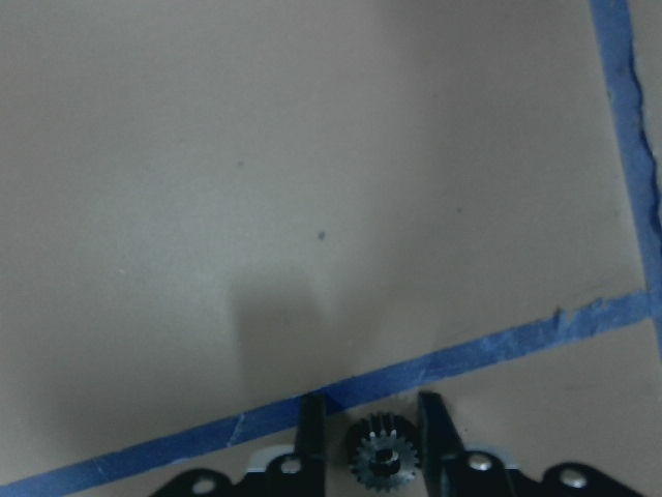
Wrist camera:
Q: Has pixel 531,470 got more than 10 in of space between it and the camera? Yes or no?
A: No
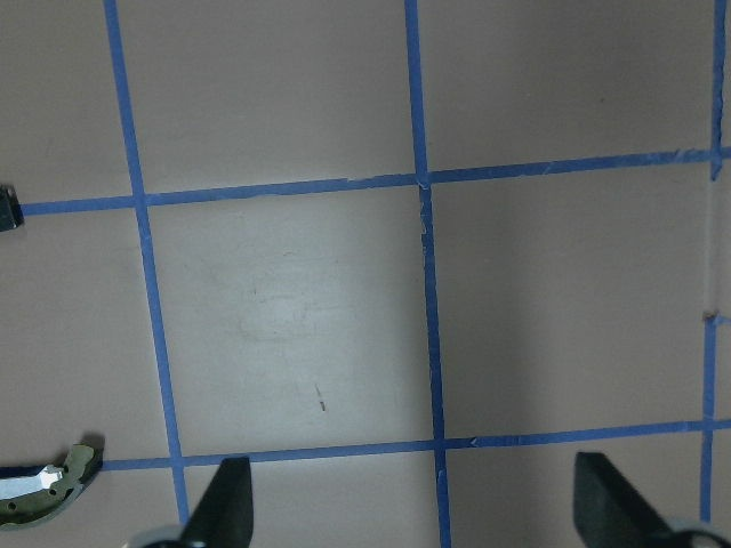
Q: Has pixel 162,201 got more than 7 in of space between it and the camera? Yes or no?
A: Yes
